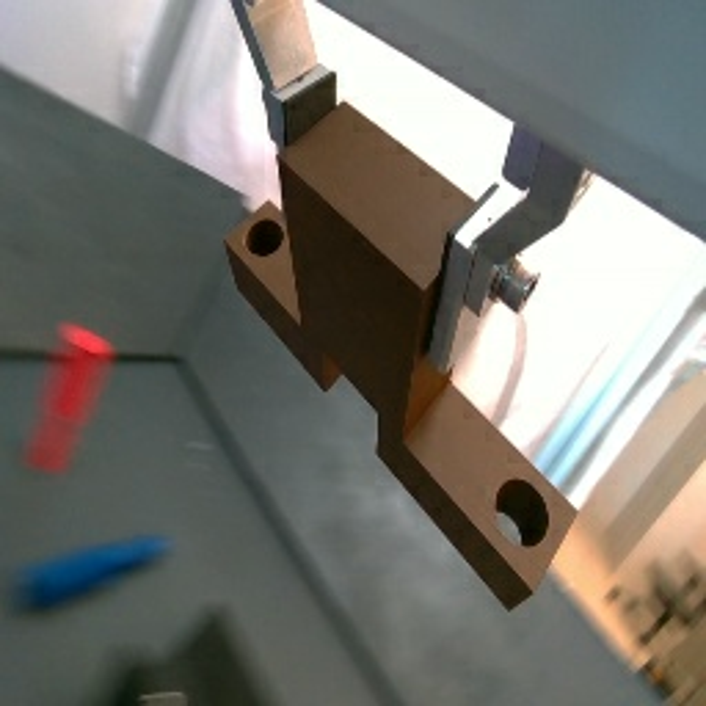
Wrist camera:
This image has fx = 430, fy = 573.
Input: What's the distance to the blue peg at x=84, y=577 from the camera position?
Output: 305 millimetres
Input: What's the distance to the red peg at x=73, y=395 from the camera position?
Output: 338 millimetres
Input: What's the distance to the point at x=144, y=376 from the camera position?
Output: 523 millimetres
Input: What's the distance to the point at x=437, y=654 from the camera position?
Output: 442 millimetres
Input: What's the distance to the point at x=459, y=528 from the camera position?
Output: 169 millimetres
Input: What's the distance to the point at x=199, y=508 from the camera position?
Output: 441 millimetres
